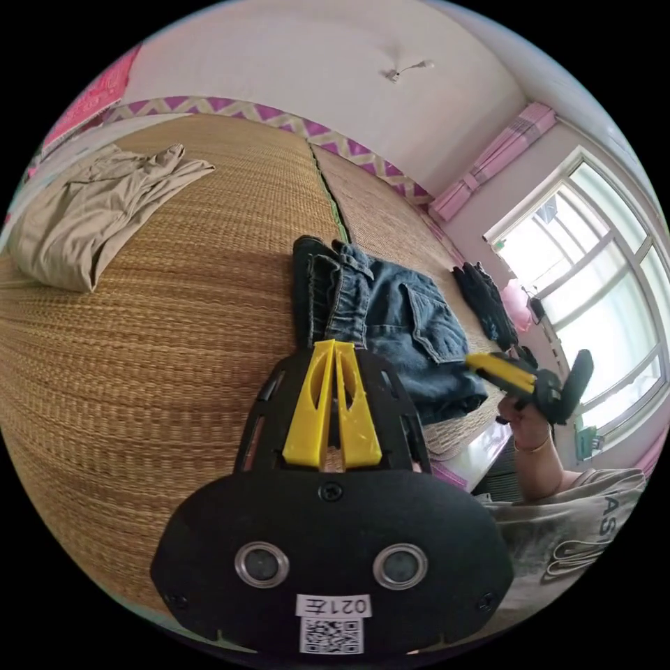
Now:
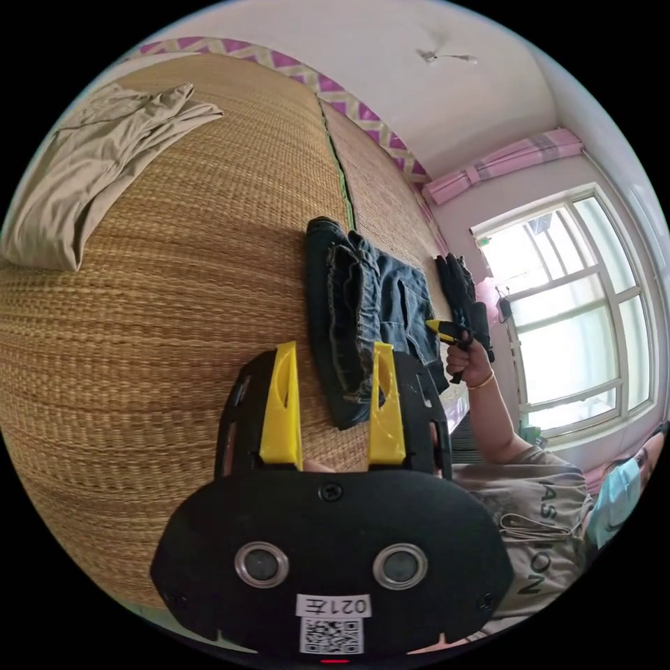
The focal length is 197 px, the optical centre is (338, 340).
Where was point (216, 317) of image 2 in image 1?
[202, 328]
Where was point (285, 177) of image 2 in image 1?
[274, 212]
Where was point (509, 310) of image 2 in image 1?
[541, 309]
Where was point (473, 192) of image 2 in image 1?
[476, 199]
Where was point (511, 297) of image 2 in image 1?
[540, 295]
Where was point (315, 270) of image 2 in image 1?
[300, 282]
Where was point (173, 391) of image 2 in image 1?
[156, 390]
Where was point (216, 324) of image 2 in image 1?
[202, 334]
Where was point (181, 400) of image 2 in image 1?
[161, 399]
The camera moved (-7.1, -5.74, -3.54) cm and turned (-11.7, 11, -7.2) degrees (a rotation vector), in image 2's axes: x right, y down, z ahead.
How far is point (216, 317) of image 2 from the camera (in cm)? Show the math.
Same point in image 1: (202, 328)
Lens distortion: too large to triangulate
Depth ≈ 22.4 cm
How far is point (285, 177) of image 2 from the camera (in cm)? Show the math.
Same point in image 1: (274, 212)
Lens distortion: too large to triangulate
Depth ≈ 37.0 cm
